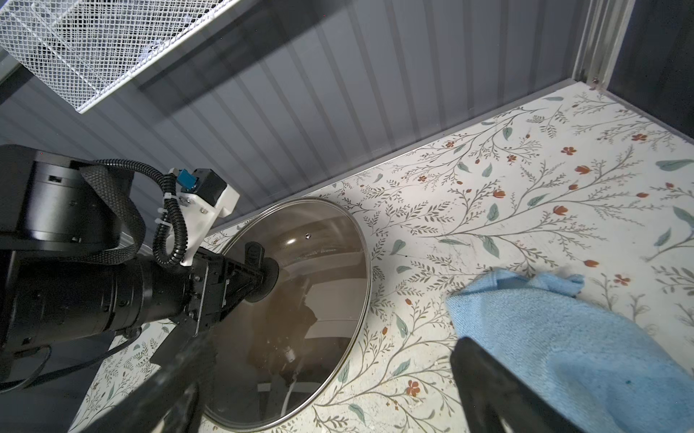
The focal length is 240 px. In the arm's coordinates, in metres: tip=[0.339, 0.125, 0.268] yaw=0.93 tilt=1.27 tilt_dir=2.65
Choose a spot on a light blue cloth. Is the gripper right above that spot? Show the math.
Light blue cloth: pixel (577, 350)
Spot straight below the gripper: (440, 427)
Error right in the picture: about 0.130 m
Error up in the picture: about 0.037 m
Picture right, in the arm's axes = (cos(yaw), sin(yaw)) = (cos(0.93), sin(0.93)) = (0.598, 0.802)
Picture up, in the arm's axes = (-sin(yaw), cos(yaw)) = (-0.802, 0.598)
Move = error right * picture right + error up * picture up = 0.130 * (0.598, 0.802) + 0.037 * (-0.802, 0.598) = (0.048, 0.126) m
Target = tip + move = (0.339, 0.125) + (0.048, 0.126) = (0.387, 0.251) m
Length of the move = sqrt(0.048^2 + 0.126^2) = 0.135 m
Lined up (within 0.02 m)? 0.135 >= 0.02, so no
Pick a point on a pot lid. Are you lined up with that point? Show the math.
Pot lid: pixel (271, 336)
Spot straight below the gripper: (440, 427)
Error right in the picture: about -0.236 m
Error up in the picture: about 0.114 m
Picture right, in the arm's axes = (cos(yaw), sin(yaw)) = (cos(0.93), sin(0.93)) = (0.598, 0.802)
Picture up, in the arm's axes = (-sin(yaw), cos(yaw)) = (-0.802, 0.598)
Move = error right * picture right + error up * picture up = -0.236 * (0.598, 0.802) + 0.114 * (-0.802, 0.598) = (-0.233, -0.121) m
Target = tip + move = (0.339, 0.125) + (-0.233, -0.121) = (0.106, 0.004) m
Length of the move = sqrt((-0.233)^2 + (-0.121)^2) = 0.263 m
Lined up (within 0.02 m)? 0.263 >= 0.02, so no
